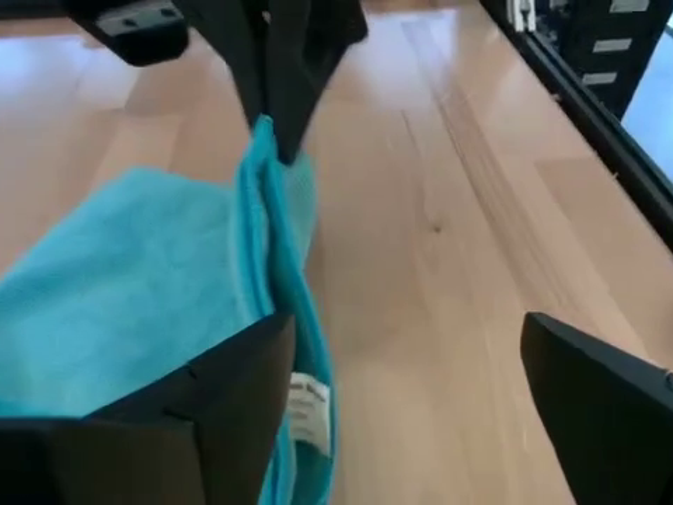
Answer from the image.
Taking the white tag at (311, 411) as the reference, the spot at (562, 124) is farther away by 178 millimeters.
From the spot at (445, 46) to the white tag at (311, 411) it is 388 millimeters.
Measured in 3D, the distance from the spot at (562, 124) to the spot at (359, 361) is 247 millimeters.
